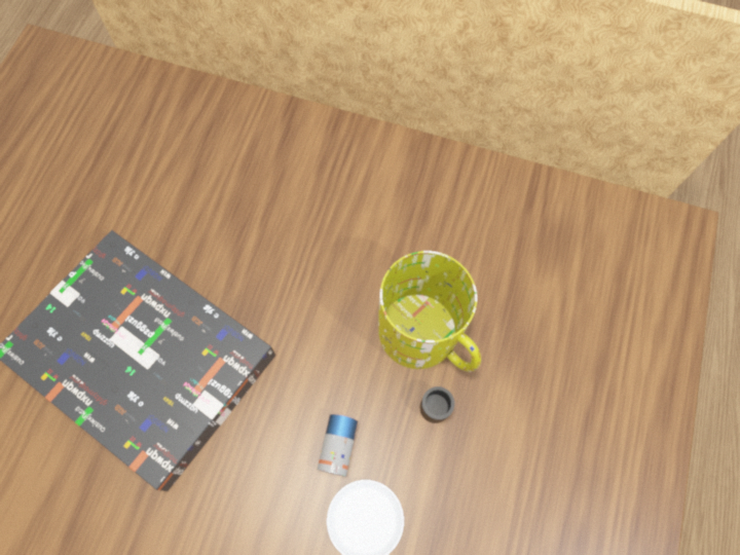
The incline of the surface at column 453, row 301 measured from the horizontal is 88 degrees.
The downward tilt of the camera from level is 69 degrees.
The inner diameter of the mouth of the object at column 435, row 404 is 1.1 inches.
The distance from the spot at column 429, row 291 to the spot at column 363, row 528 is 11.0 inches.
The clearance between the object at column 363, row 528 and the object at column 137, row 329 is 6.0 inches.
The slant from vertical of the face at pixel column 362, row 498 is 90 degrees.
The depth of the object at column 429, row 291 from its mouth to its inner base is 5.0 inches.
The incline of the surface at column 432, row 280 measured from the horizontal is 89 degrees.
